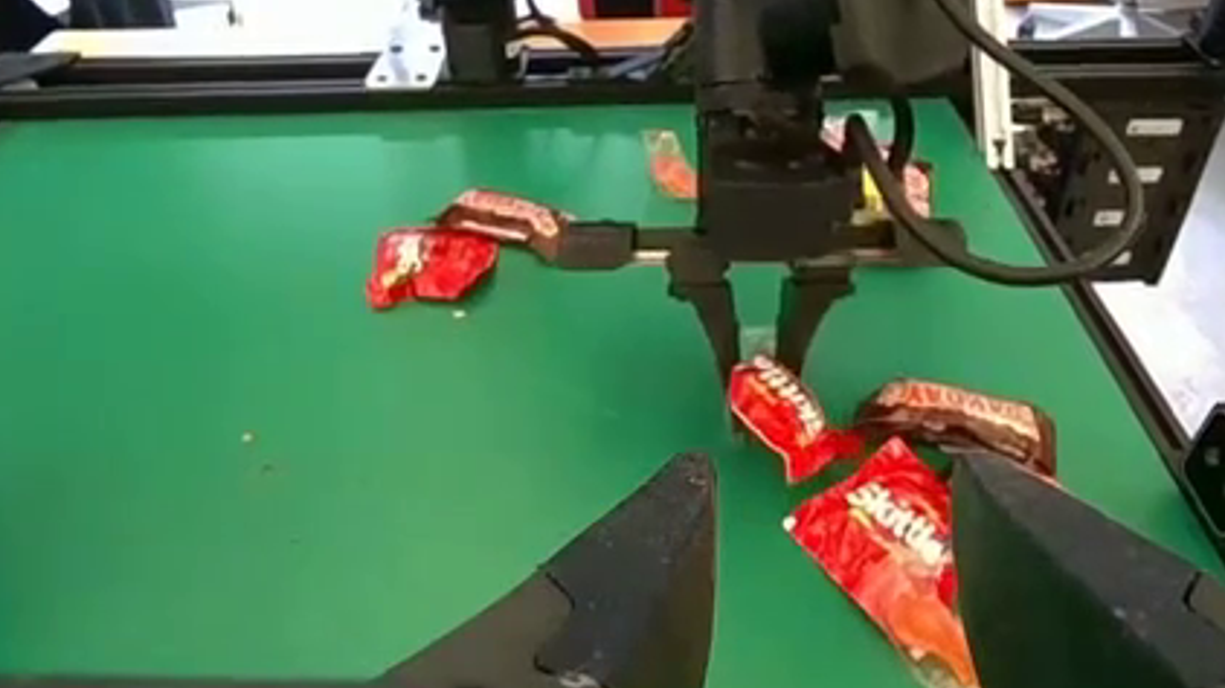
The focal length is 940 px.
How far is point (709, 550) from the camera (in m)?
0.092
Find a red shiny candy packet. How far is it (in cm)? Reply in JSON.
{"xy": [770, 399], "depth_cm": 42.3}
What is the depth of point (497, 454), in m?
0.439
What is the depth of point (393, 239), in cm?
55.6
